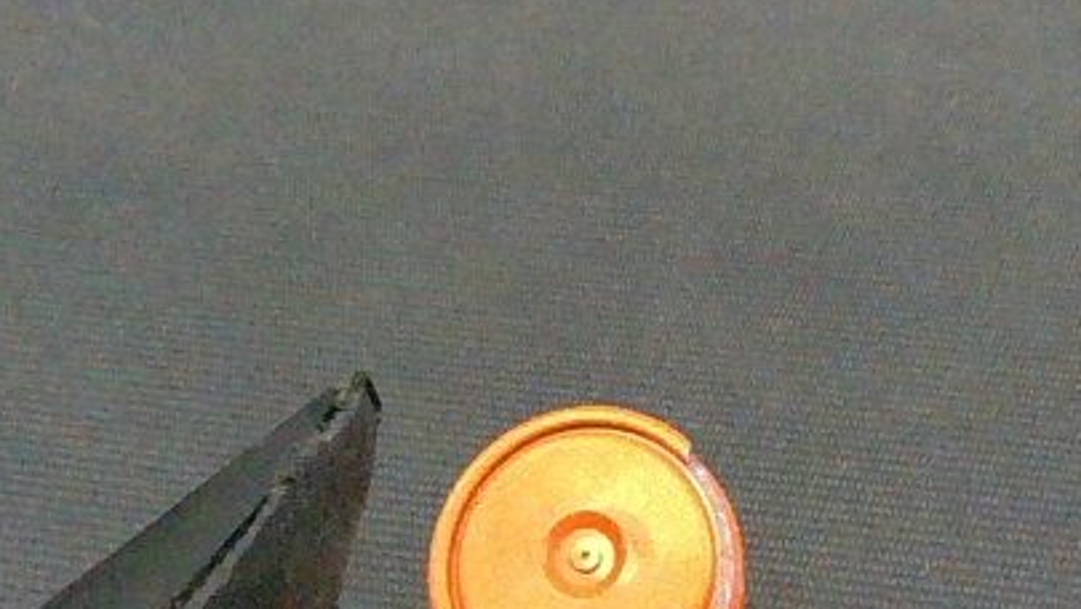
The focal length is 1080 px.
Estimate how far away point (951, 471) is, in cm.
24.4
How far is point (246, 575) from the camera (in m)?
0.078
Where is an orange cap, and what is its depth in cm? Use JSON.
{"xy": [585, 562], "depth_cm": 15.5}
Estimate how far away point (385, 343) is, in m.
0.271
